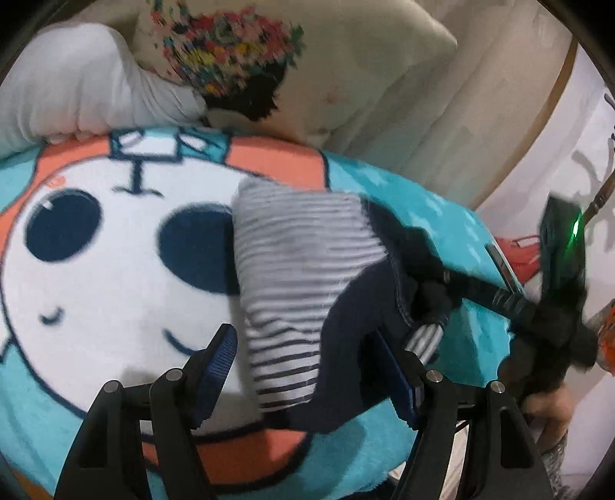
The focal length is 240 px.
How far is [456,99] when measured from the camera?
275 millimetres

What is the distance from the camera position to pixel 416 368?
2.98 inches

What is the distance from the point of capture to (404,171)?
428 mm

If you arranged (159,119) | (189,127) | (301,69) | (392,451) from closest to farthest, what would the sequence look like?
1. (392,451)
2. (301,69)
3. (159,119)
4. (189,127)

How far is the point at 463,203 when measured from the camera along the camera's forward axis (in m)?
0.543

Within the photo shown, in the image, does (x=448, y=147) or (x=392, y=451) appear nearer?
(x=392, y=451)

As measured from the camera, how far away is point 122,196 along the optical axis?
0.161 meters

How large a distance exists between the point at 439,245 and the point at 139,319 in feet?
1.222

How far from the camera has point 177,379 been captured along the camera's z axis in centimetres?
6.7

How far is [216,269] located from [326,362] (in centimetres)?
10.0

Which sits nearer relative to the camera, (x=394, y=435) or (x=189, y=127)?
(x=394, y=435)

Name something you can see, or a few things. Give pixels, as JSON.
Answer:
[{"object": "white pillow", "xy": [77, 84]}, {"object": "teal cartoon blanket", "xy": [96, 308]}, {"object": "pants", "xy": [300, 269]}]

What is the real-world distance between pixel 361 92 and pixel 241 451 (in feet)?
1.215

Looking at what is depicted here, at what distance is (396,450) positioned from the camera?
12.4 centimetres

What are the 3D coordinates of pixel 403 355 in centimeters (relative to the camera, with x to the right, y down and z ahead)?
(3.9, 3.6, 8.4)

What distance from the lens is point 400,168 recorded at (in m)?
0.418

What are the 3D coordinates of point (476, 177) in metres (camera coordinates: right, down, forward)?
(0.446, -0.227, 0.464)
